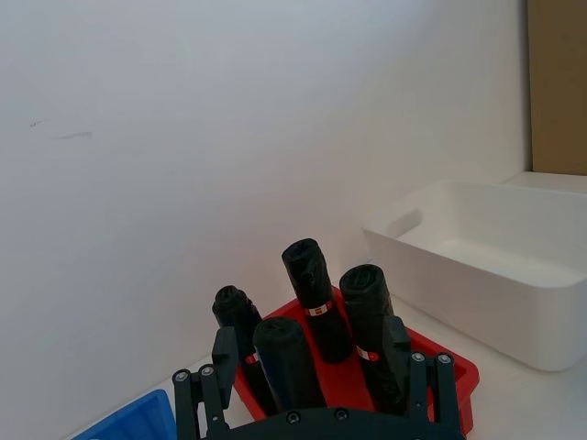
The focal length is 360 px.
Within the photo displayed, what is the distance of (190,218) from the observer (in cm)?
48.5

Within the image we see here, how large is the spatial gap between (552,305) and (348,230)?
0.34 metres

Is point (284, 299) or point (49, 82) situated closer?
point (49, 82)

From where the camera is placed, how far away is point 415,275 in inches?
18.16

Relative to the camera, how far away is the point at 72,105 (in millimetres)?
401

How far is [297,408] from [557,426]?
9.08 inches

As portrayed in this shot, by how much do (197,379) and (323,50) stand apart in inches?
19.94

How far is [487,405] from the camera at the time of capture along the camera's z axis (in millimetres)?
348

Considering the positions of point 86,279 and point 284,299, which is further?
point 284,299

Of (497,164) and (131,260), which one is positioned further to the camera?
(497,164)

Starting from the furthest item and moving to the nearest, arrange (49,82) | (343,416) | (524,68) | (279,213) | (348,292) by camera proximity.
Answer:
(524,68), (279,213), (49,82), (348,292), (343,416)

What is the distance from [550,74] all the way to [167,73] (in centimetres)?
70.6

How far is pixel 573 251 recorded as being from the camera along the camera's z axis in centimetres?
46.3

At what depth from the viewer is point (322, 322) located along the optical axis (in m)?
0.42

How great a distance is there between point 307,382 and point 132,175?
319 millimetres

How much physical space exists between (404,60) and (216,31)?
32.5 centimetres

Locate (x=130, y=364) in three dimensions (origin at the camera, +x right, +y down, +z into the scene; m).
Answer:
(-0.221, 0.200, 0.479)

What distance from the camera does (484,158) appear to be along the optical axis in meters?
0.76

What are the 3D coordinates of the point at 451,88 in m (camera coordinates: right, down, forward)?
(0.292, -0.237, 0.671)

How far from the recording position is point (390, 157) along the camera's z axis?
0.63 metres

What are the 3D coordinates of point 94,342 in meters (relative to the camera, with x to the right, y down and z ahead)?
(-0.253, 0.160, 0.451)

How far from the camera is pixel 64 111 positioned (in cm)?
39.8

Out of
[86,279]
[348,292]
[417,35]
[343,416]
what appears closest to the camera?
[343,416]
